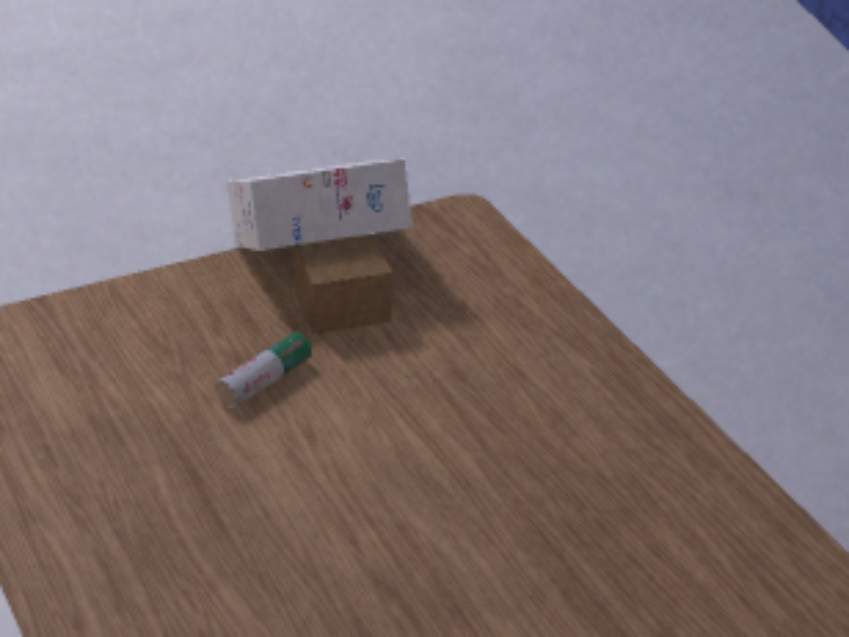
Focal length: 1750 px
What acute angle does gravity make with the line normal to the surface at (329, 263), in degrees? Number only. 0
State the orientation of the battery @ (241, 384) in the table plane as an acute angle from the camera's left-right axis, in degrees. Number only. 51
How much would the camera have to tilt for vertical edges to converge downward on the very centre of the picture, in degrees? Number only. 55
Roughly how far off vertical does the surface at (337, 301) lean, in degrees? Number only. 0
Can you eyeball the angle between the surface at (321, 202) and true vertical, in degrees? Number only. 30
